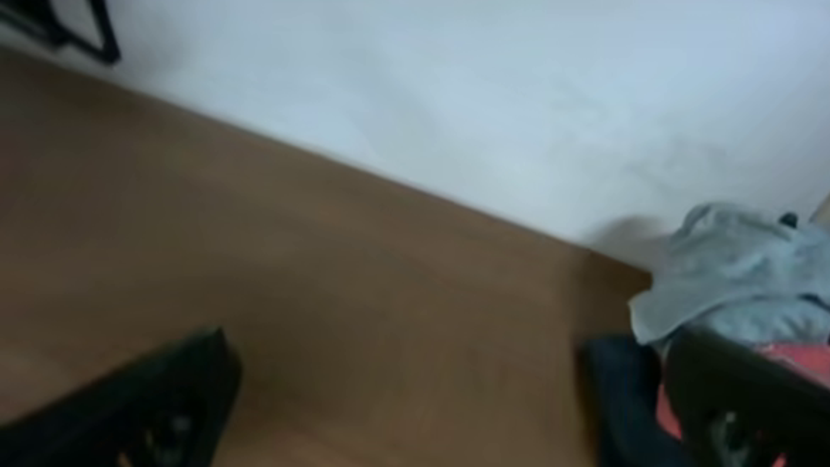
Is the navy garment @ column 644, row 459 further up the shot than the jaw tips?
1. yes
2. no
2.
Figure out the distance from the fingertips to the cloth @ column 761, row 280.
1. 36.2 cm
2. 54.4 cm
1.
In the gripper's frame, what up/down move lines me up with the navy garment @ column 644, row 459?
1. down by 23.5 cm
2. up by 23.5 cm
1.
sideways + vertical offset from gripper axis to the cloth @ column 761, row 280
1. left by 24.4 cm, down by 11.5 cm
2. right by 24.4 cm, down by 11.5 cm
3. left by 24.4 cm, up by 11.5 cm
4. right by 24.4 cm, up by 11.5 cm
2.
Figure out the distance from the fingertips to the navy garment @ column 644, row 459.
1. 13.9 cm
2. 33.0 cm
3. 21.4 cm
2.
